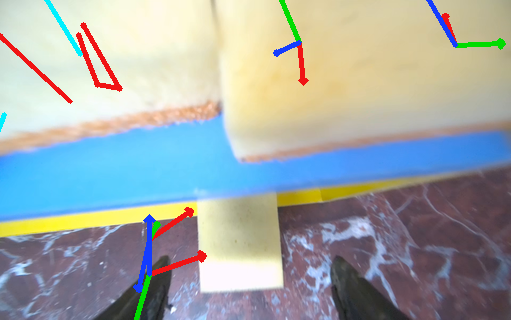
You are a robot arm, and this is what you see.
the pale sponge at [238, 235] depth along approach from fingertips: 1.8 inches.
